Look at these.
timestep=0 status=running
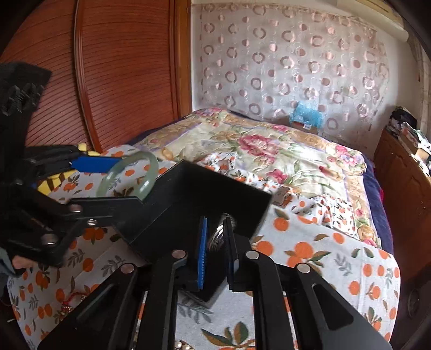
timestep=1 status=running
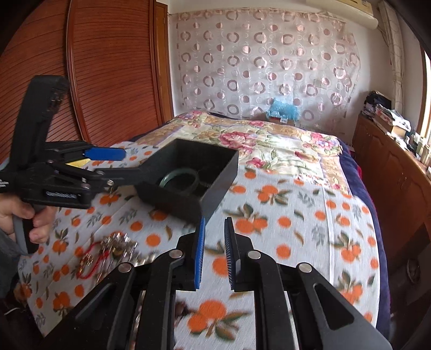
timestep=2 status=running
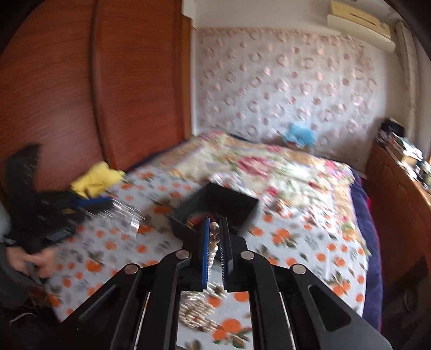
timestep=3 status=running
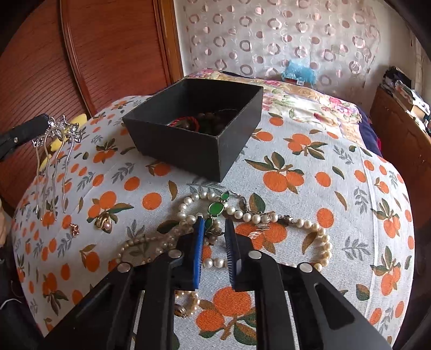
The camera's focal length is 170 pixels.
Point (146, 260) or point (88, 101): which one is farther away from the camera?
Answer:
point (88, 101)
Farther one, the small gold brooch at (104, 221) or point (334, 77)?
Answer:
point (334, 77)
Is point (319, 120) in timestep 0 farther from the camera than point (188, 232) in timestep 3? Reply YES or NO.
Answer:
YES
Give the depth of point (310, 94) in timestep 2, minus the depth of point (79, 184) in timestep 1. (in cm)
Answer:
138.9 cm
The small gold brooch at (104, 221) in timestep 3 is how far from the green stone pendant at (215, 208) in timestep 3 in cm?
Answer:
11.6 cm
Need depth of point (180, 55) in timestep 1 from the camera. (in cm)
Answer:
170.1 cm
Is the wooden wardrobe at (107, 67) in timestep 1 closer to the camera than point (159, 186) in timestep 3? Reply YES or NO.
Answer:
NO
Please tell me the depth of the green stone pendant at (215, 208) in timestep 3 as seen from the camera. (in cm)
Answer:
13.6 cm
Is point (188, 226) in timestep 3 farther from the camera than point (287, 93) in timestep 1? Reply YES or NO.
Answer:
NO
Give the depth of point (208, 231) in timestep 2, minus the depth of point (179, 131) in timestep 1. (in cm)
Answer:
-103.0 cm
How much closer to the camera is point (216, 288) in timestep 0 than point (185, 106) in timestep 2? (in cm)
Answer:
202.2 cm
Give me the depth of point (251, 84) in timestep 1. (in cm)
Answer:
169.7 cm
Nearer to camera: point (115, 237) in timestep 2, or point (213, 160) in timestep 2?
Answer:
point (115, 237) in timestep 2
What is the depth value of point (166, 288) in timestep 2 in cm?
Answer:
5.6 cm
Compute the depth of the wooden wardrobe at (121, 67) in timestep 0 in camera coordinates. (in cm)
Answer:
65.9 cm
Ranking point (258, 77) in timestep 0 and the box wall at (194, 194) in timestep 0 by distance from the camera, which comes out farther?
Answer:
point (258, 77) in timestep 0
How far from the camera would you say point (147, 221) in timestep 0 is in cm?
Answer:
19.5 cm
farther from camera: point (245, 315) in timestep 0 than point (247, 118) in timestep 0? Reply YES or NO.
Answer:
NO
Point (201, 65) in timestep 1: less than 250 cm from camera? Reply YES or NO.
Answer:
YES
